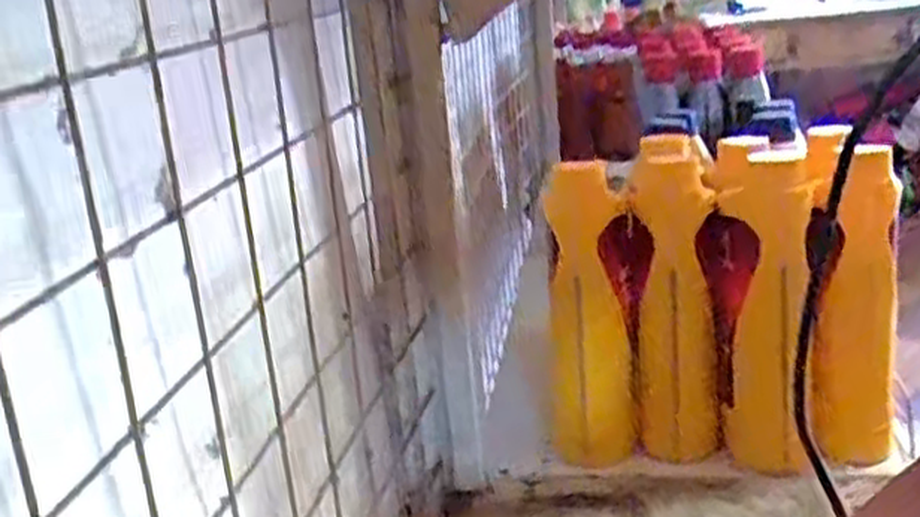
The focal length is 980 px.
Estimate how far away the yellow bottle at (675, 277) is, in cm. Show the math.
Endpoints: (669, 133), (684, 461)
True span ≈ 26.8 cm
Apparent span = √((684 - 669)² + (461 - 133)²) = 328 px
Depth = focal length × true span / apparent span = 980 × 26.8 / 328 = 80.1 cm
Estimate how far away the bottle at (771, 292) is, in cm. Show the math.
Endpoints: (762, 136), (775, 473)
True span ≈ 27.0 cm
Apparent span = √((775 - 762)² + (473 - 136)²) = 337 px
Depth = focal length × true span / apparent span = 980 × 27.0 / 337 = 78.5 cm
